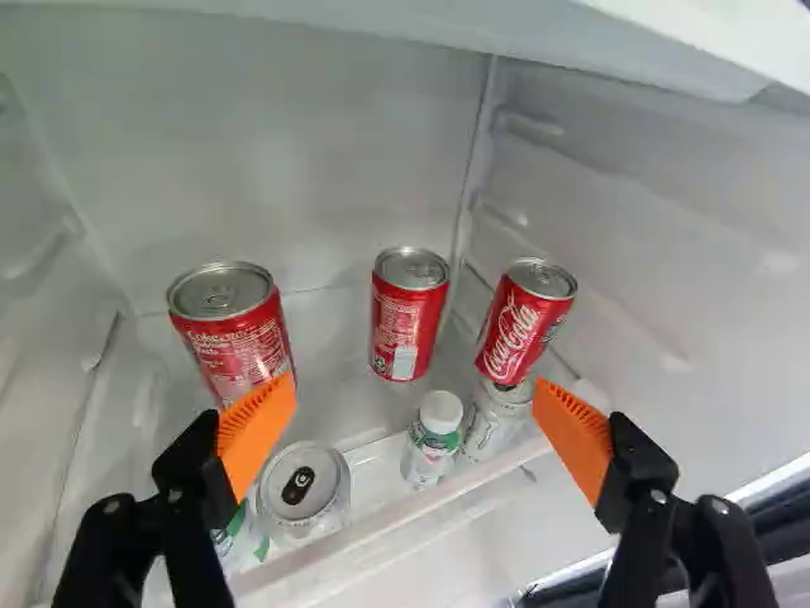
- In a mirror-image copy of this photo, is the white-capped bottle near column 434, row 433 to the right or left of the silver-topped can near column 225, row 313?
- Left
- If the image is split into two equal columns numbered 0 and 1 from the right, which holds the silver-topped can near column 225, row 313, column 1 or column 0?
- Column 1
- A person stands in front of the camera, facing it. Which of their hands, right or left, is farther from the red can near column 535, row 291?
- Right
